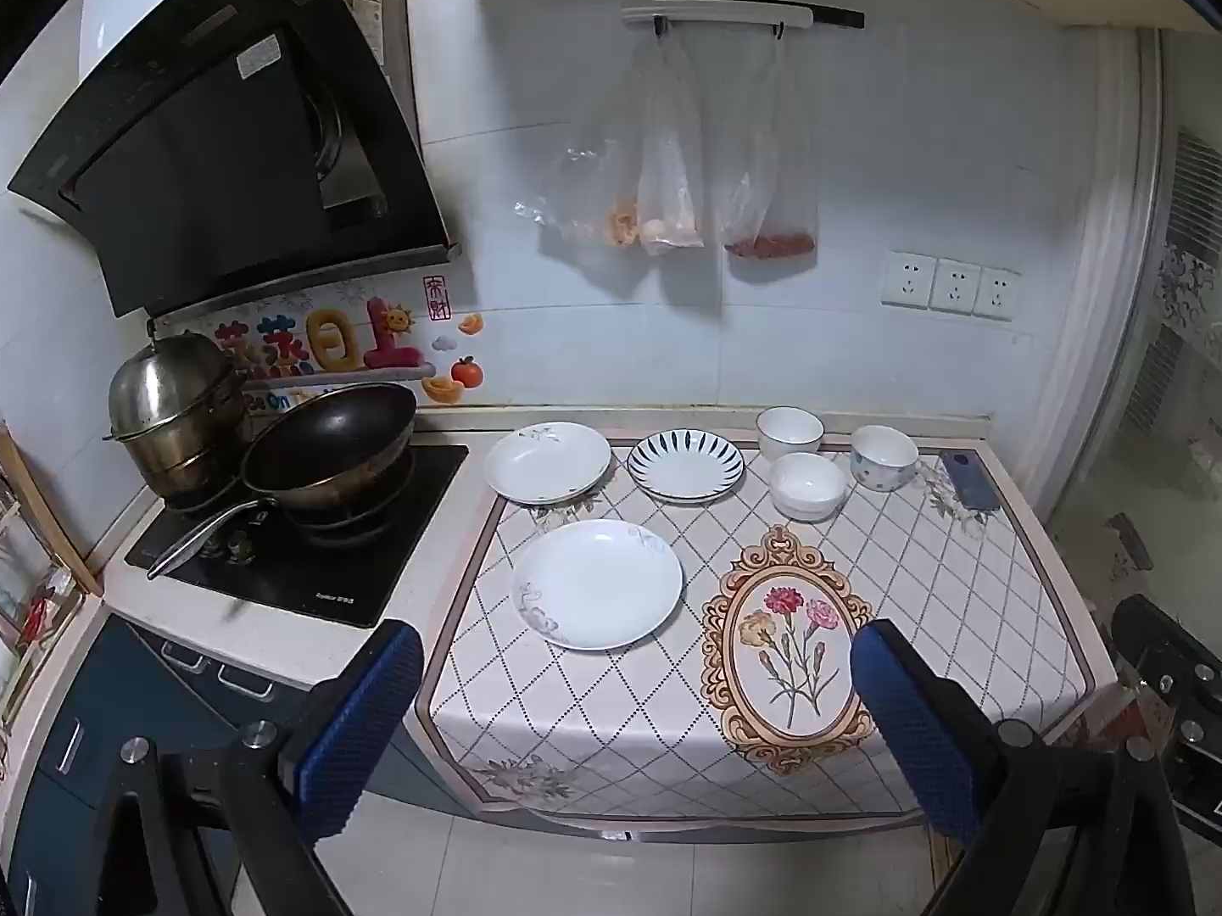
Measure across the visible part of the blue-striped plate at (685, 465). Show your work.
Physical span: about 19.5 cm
Edges: (626, 467), (746, 467)
Apparent span = 746 - 626 = 120 px
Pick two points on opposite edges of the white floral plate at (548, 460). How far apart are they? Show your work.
Physical span: about 21.3 cm
Edges: (485, 474), (612, 455)
Apparent span = sqrt((612 - 485)^2 + (474 - 455)^2) = 128 px
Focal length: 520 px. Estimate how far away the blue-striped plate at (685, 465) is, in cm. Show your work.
Distance from the camera = focal length * physical span / apparent span = 520 * 19.5 / 120 = 84.5 cm
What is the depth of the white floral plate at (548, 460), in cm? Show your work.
Distance from the camera = focal length * physical span / apparent span = 520 * 21.3 / 128 = 86.5 cm
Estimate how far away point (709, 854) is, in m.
0.989
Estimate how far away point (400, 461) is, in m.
0.763
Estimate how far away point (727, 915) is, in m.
0.855
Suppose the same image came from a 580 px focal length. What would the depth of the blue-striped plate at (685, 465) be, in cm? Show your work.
Distance from the camera = focal length * physical span / apparent span = 580 * 19.5 / 120 = 94.2 cm
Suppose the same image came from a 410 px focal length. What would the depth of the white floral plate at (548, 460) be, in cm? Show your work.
Distance from the camera = focal length * physical span / apparent span = 410 * 21.3 / 128 = 68.2 cm
